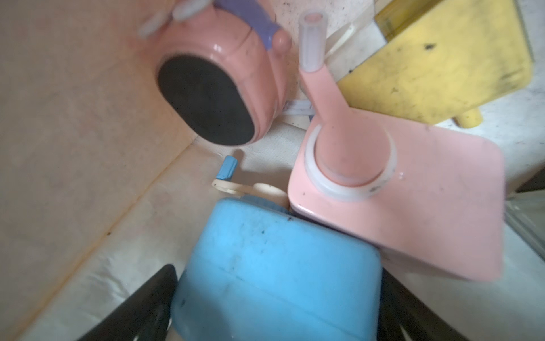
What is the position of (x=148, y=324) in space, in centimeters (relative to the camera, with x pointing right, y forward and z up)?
(-5.0, 7.8, -6.0)

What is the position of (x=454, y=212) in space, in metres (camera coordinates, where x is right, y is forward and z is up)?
(0.071, 0.073, -0.016)

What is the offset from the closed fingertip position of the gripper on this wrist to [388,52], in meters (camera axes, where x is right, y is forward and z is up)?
(0.051, -0.013, 0.097)

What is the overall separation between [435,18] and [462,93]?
33 millimetres

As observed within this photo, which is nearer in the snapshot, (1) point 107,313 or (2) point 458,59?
(2) point 458,59

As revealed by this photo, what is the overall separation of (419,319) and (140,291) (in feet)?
0.331

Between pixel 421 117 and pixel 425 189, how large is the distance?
0.038m

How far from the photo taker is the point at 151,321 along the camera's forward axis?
7.9 cm

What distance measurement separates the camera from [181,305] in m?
0.076

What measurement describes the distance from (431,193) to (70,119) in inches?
5.92

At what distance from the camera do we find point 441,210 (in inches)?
2.91

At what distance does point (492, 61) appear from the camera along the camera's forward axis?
0.072 metres

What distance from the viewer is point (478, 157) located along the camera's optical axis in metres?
0.078

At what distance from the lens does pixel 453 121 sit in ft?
0.349

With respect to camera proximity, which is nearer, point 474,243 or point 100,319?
point 474,243

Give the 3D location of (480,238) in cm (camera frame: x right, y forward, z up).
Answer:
(7.6, 6.9, -2.4)

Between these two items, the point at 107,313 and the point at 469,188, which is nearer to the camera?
the point at 469,188

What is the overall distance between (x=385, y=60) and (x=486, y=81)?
0.128 ft

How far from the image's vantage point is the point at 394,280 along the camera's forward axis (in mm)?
79

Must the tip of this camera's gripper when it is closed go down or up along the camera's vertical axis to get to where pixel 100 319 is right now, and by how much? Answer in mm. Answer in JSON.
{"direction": "down", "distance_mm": 20}

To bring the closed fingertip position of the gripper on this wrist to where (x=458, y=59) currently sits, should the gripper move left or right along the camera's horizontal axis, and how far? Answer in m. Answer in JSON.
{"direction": "right", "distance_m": 0.074}

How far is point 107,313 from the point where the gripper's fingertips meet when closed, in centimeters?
8.5

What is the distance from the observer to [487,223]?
0.230ft

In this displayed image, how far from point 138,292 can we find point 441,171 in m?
0.130

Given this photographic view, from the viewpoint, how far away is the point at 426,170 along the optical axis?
7.9 cm
